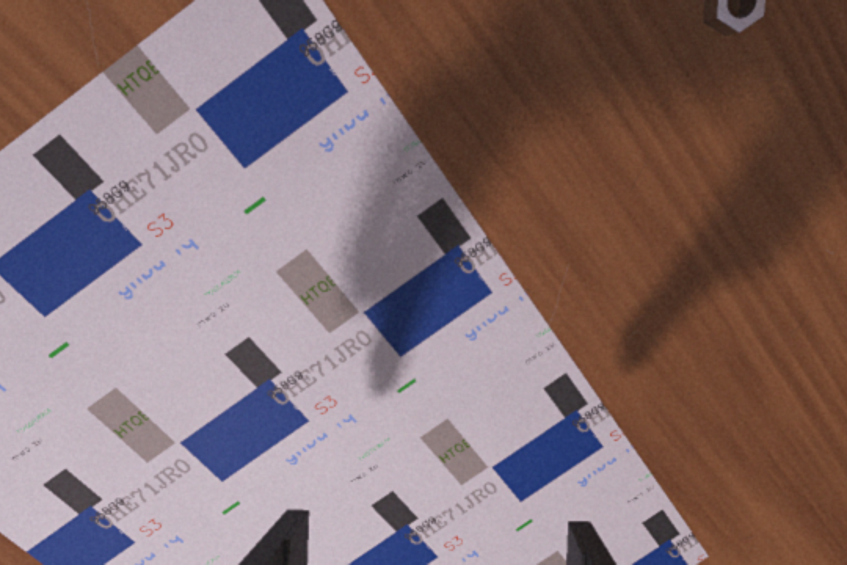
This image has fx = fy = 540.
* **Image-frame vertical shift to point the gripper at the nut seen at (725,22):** Up
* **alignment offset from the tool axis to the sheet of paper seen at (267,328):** Left: 62 mm / up: 60 mm
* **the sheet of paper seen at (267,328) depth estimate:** 192 mm
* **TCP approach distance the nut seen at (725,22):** 18 mm
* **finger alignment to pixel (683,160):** Right: 86 mm / up: 120 mm
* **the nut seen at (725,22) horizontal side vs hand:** Right
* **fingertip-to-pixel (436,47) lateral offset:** Left: 1 mm
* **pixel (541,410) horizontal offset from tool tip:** Right: 39 mm
